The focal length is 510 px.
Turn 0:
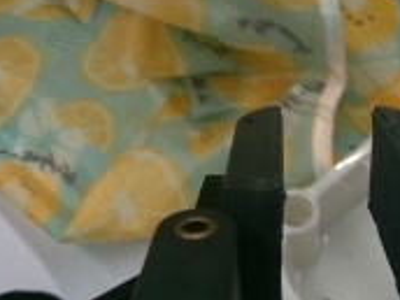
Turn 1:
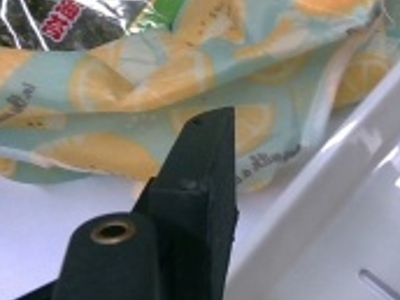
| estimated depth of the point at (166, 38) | 17.9 cm |
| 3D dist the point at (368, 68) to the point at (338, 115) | 2.1 cm |
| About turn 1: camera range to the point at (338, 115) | 18.9 cm |
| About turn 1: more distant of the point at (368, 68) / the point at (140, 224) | The point at (368, 68) |
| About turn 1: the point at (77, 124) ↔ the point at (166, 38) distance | 4.2 cm |
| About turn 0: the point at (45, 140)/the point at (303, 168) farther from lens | The point at (45, 140) |
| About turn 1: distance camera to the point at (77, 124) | 17.4 cm |
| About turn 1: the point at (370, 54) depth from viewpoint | 18.4 cm |
